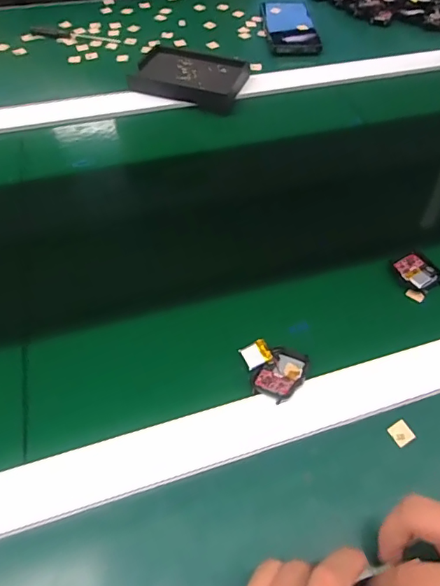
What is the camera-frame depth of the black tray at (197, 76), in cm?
63.7
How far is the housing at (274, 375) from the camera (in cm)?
37.8
